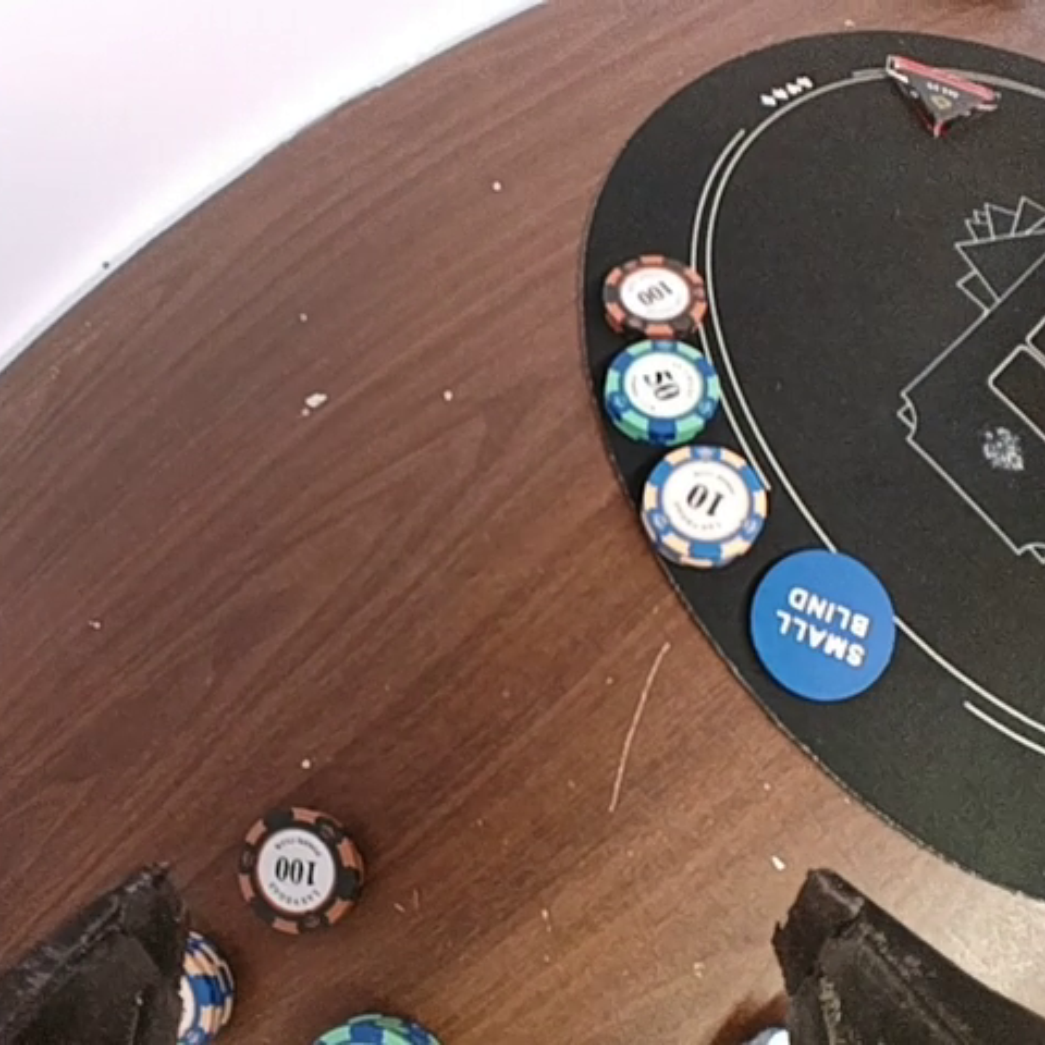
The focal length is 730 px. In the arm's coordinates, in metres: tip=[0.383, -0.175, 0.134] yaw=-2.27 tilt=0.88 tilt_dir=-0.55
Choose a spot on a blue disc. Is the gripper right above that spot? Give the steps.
Blue disc: at (819, 610)
Going straight down, the gripper lands at: (558, 895)
Gap right in the picture ≈ 0.086 m
Gap up in the picture ≈ 0.081 m
Picture right, in the arm's axes = (cos(yaw), sin(yaw)) = (cos(-2.27), sin(-2.27)) = (-0.644, -0.765)
Picture up, in the arm's axes = (-sin(yaw), cos(yaw)) = (0.765, -0.644)
Move = gap right · picture right + gap up · picture up = 0.086 · (-0.644, -0.765) + 0.081 · (0.765, -0.644) = (0.007, -0.118) m
Goal = tip + move = (0.383, -0.175) + (0.007, -0.118) = (0.390, -0.293) m
Length of the move = √(0.007² + (-0.118)²) = 0.118 m
Lined up (within 0.02 m)? 0.118 ≥ 0.02, so no
